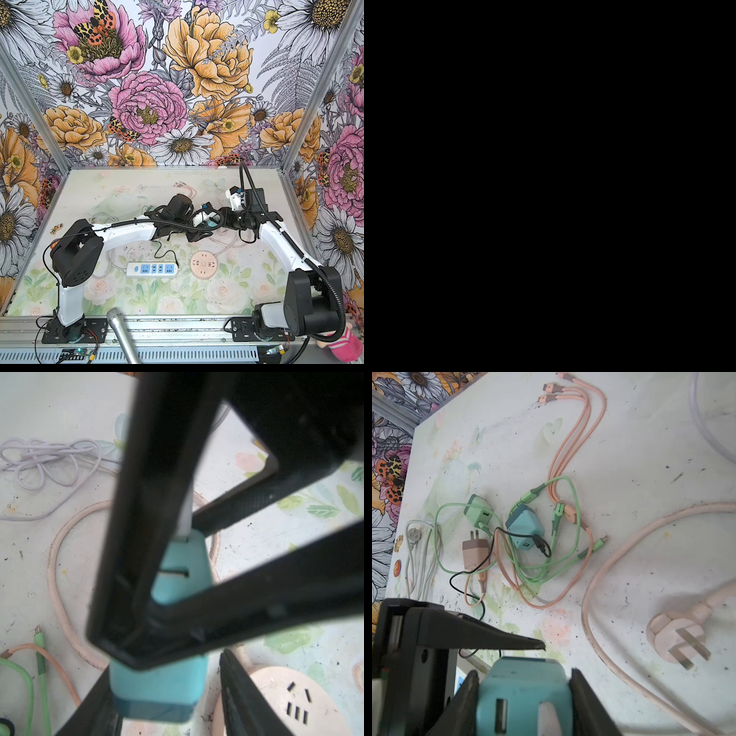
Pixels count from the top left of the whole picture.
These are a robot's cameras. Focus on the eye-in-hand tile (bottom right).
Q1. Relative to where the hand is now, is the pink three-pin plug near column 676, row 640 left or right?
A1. right

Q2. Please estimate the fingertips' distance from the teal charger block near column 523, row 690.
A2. approx. 0.4 inches

